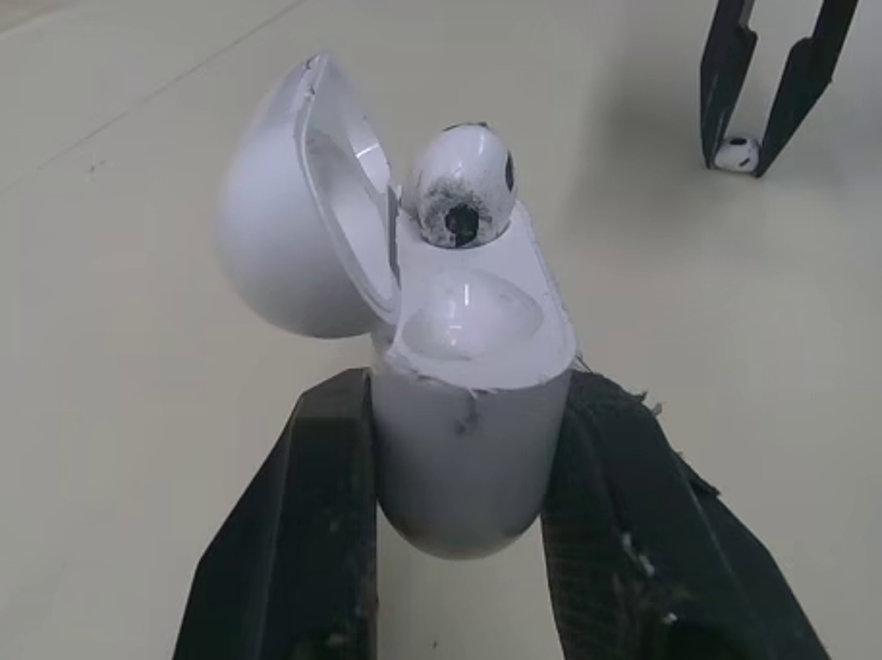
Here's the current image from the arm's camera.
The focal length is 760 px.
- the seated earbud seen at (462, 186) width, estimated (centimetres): 1
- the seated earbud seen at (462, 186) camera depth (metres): 0.08
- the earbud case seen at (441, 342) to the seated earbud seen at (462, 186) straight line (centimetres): 2
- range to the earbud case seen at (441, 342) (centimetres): 7
